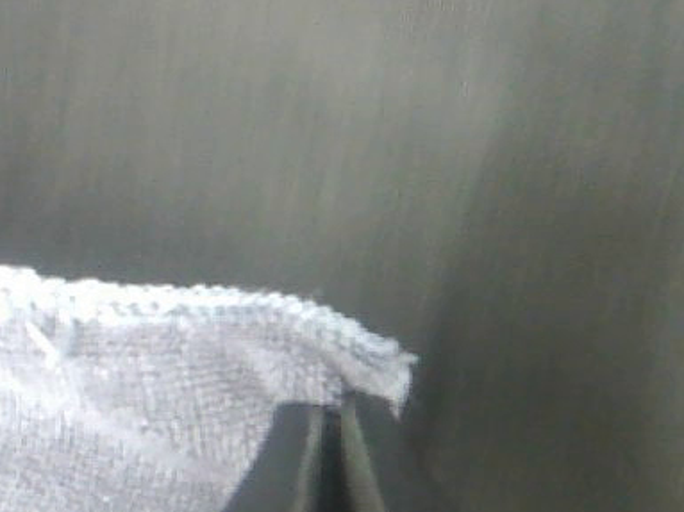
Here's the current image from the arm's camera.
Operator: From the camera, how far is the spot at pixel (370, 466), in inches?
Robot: ~3.8 in
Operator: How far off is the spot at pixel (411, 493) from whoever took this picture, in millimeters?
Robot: ~92 mm
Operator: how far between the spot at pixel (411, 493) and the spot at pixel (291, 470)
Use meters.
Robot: ~0.013 m
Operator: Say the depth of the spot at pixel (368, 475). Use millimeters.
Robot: ~95 mm
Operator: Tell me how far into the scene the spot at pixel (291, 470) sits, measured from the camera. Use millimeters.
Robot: ~96 mm
